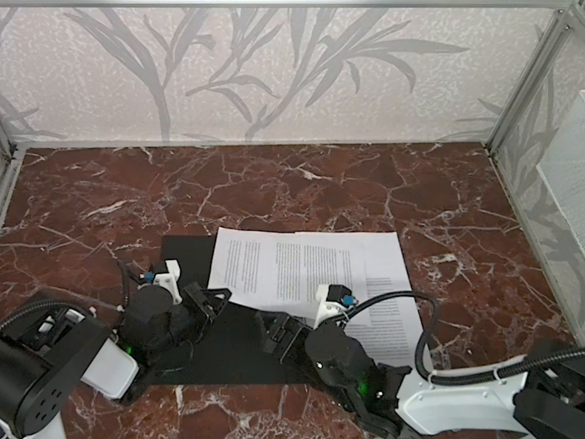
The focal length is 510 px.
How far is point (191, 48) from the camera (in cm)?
108.1
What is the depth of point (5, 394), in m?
0.475
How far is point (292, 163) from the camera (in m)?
1.206
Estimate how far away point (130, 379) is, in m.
0.692
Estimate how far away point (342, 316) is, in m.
0.777
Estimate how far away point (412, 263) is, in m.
1.034
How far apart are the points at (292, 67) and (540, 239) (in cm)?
66.0
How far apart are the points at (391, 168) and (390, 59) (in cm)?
25.2
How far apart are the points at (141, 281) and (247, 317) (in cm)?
19.0
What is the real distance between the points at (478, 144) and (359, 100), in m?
0.327
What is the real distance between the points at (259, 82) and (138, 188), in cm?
36.0
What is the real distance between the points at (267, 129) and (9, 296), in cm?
67.8
